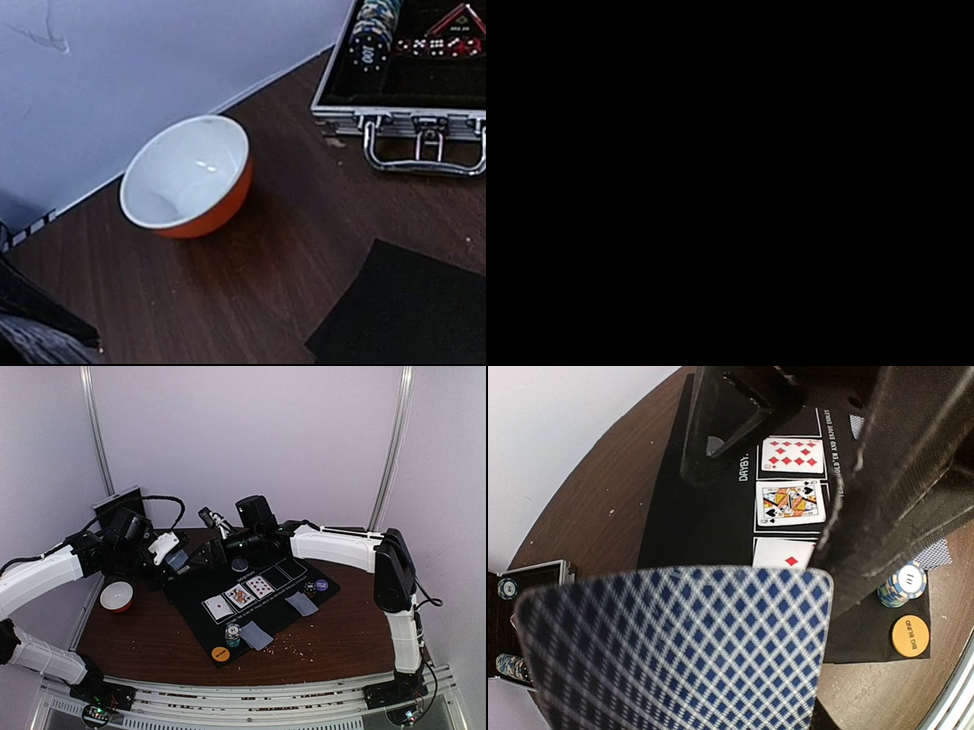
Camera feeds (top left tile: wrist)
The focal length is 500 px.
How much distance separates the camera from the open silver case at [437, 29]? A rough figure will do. around 453 millimetres
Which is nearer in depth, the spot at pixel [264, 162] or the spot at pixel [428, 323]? the spot at pixel [428, 323]
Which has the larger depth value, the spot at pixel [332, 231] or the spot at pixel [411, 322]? the spot at pixel [332, 231]
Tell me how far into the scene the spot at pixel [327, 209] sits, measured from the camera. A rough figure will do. around 388 millimetres
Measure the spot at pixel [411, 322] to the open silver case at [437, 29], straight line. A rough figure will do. around 297 millimetres
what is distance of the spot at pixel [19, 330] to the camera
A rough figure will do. around 94 millimetres
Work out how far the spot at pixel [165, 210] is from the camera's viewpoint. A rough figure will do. around 421 millimetres
